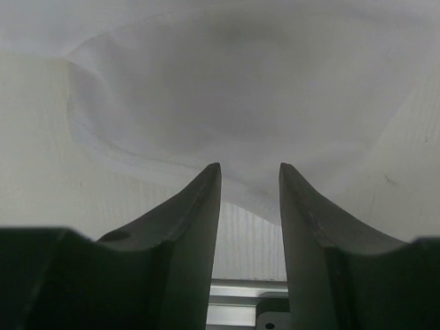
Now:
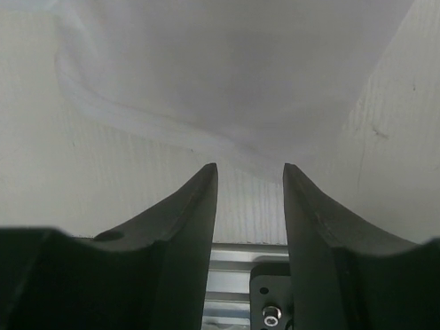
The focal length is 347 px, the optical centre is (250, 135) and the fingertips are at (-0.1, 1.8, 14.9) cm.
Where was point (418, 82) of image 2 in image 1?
[430, 135]
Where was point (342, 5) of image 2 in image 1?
[362, 62]
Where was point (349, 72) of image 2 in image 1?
[364, 124]
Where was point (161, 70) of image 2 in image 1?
[176, 119]
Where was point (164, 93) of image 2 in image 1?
[178, 141]
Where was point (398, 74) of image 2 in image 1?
[412, 127]
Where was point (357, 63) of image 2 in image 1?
[373, 116]
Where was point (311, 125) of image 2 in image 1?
[324, 172]
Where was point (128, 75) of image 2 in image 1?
[142, 124]
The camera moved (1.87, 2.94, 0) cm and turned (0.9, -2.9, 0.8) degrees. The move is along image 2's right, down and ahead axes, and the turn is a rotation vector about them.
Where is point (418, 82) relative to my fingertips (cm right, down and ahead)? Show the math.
Match in image 1: (430, 135)
Lens distortion: small
Corrected for the turn = (430, 135) rotated by (-0.9, 2.9, -0.8) degrees = (453, 138)
Shift in y = 138 - 82 = 56 px
Pixels from centre = 138 - 135 = 3 px
Depth = (focal length * move down - pixels from centre * move ahead) / shift = (347 * 2.94 - 3 * 0) / 56 = (1020.18 - 0) / 56 = 1020.18 / 56 = 18.2 cm
Right of the camera = (x - centre x) * depth / focal length = (418 - 250) * 18.2 / 347 = 8.8 cm
Down from the camera = (y - centre y) * depth / focal length = (82 - 135) * 18.2 / 347 = -2.8 cm
From the fingertips = (right, down, depth) - fingertips = (8.8, -2.8, 18.2) - (-0.1, 1.8, 14.9) = (8.9, -4.6, 3.3) cm
Between the fingers? no
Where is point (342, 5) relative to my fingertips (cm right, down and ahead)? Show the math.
Match in image 1: (362, 62)
Lens distortion: small
Corrected for the turn = (362, 62) rotated by (-0.9, 2.9, -0.8) degrees = (380, 65)
Shift in y = 65 - 5 = 60 px
Pixels from centre = 65 - 135 = -70 px
Depth = (focal length * move down - pixels from centre * move ahead) / shift = (347 * 2.94 - (-70) * 0) / 60 = (1020.18 - 0) / 60 = 1020.18 / 60 = 17.0 cm
Right of the camera = (x - centre x) * depth / focal length = (342 - 250) * 17.0 / 347 = 4.5 cm
Down from the camera = (y - centre y) * depth / focal length = (5 - 135) * 17.0 / 347 = -6.4 cm
From the fingertips = (right, down, depth) - fingertips = (4.5, -6.4, 17.0) - (-0.1, 1.8, 14.9) = (4.6, -8.2, 2.1) cm
Between the fingers? no
